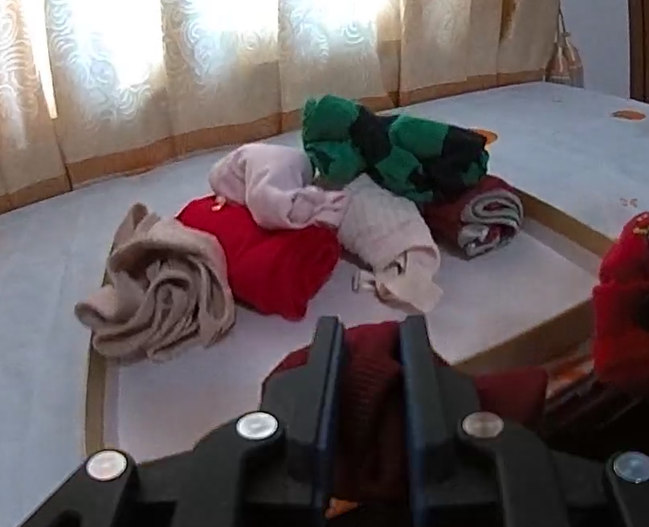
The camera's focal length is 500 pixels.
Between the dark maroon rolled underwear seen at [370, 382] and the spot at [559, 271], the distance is 8.2 inches.
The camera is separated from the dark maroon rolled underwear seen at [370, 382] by 3.9 inches.
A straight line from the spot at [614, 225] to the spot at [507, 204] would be 3.5 inches long.
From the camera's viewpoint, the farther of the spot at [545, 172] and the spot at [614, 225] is the spot at [545, 172].
